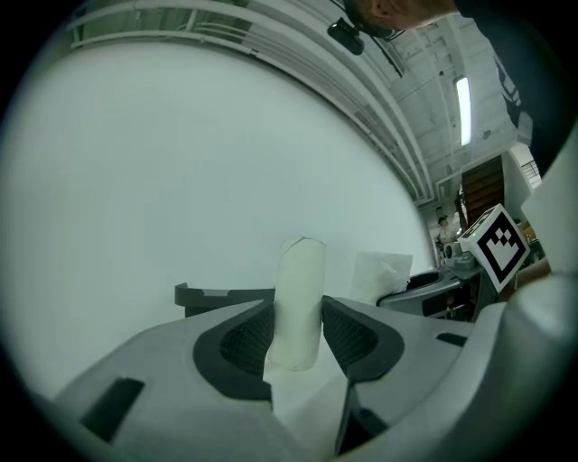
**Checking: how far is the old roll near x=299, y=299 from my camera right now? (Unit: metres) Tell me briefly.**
Looking through the camera, the old roll near x=299, y=299 is about 0.104 m away.

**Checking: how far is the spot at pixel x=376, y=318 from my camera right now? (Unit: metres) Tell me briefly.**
Looking through the camera, the spot at pixel x=376, y=318 is about 0.066 m away.

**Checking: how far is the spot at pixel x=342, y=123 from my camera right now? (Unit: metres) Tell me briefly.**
Looking through the camera, the spot at pixel x=342, y=123 is about 1.009 m away.

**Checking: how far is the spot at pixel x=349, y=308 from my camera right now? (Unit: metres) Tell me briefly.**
Looking through the camera, the spot at pixel x=349, y=308 is about 0.084 m away.

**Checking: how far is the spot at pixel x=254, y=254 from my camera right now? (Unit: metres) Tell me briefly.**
Looking through the camera, the spot at pixel x=254, y=254 is about 0.265 m away.

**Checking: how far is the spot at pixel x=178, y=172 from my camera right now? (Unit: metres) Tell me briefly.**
Looking through the camera, the spot at pixel x=178, y=172 is about 0.215 m away.

